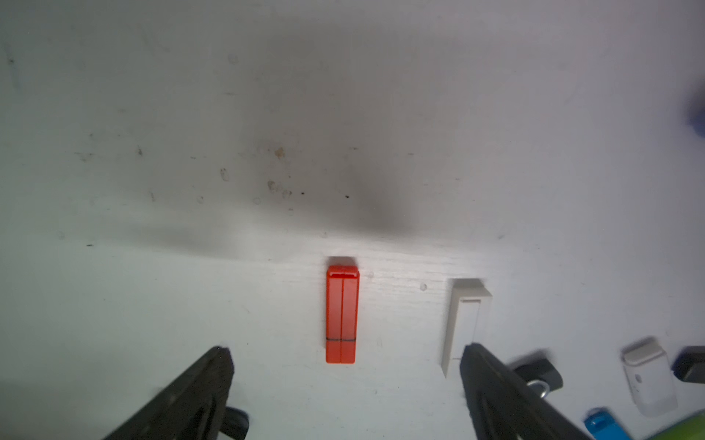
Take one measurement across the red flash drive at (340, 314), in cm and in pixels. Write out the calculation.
Actual size ~ 1.6 cm
Opposite edges: (326, 314), (357, 315)
Size in pixels = sqrt((357 - 326)**2 + (315 - 314)**2) = 31 px
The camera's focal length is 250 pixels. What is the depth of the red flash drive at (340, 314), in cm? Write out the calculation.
Distance from the camera = focal length * actual size / size in pixels = 250 * 1.6 / 31 = 12.9 cm
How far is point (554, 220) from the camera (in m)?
0.12
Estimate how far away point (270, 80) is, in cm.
10.0
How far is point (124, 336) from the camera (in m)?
0.14
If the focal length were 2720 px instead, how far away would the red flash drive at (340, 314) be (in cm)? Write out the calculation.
Distance from the camera = focal length * actual size / size in pixels = 2720 * 1.6 / 31 = 140.4 cm
